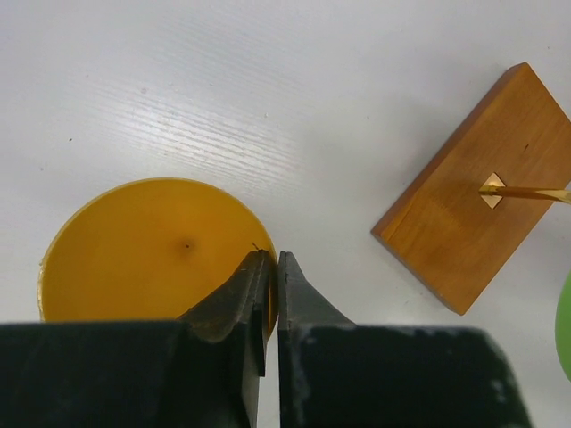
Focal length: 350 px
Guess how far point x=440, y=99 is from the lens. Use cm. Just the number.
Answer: 32.4
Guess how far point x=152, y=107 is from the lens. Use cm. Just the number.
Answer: 27.3
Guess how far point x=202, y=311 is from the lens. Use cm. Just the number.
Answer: 8.2
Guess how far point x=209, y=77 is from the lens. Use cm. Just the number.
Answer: 27.9
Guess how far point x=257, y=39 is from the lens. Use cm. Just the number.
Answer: 28.4
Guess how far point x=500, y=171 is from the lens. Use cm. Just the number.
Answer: 32.3
